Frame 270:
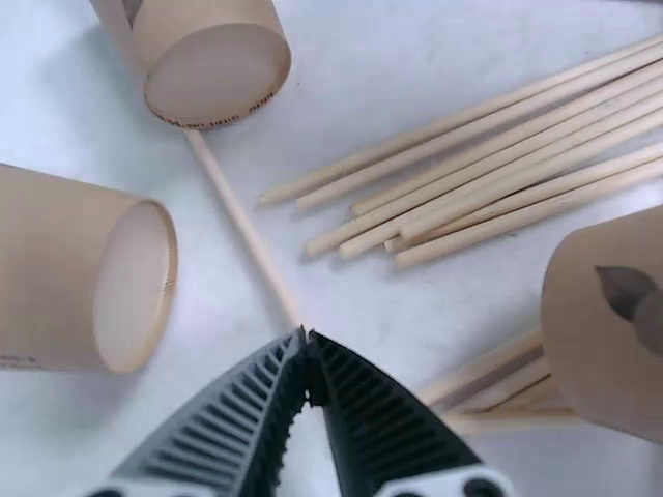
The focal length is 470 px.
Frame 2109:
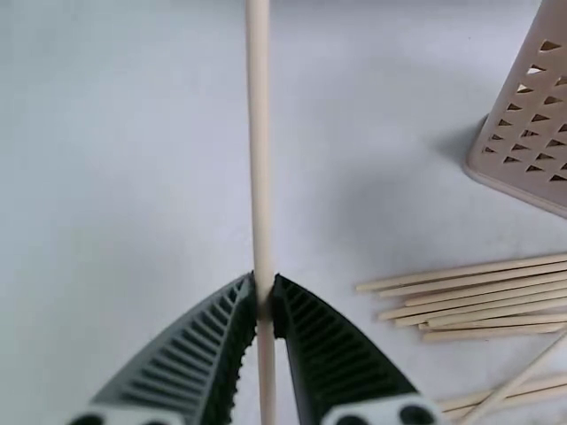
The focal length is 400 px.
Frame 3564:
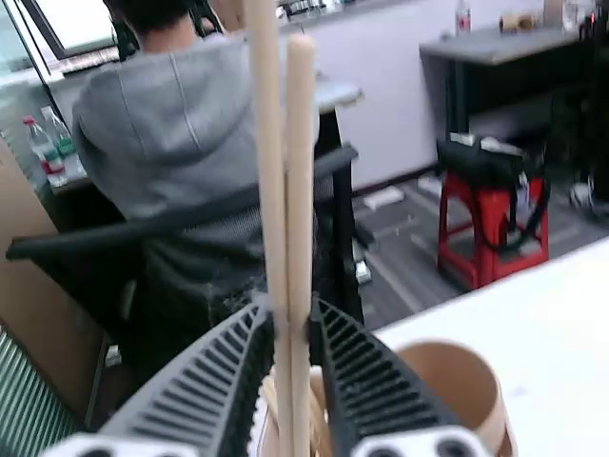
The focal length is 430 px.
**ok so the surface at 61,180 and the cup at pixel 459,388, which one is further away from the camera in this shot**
surface at 61,180

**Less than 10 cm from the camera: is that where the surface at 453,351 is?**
No.

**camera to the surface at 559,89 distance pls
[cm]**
241.2

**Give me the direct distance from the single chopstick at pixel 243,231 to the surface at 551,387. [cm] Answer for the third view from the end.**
11.4

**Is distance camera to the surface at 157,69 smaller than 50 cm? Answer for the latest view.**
No.

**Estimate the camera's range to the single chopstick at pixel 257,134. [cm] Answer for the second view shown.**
11.4

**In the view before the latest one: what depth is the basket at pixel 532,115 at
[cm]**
23.2

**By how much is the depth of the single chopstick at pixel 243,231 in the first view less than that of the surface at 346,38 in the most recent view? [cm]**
198.2

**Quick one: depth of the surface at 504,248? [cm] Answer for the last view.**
156.4

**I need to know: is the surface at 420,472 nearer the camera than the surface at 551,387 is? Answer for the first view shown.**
Yes.

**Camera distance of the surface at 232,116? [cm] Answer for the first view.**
18.2

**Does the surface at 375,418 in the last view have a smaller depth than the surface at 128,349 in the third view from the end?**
Yes.

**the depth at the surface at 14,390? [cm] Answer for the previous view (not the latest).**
29.1

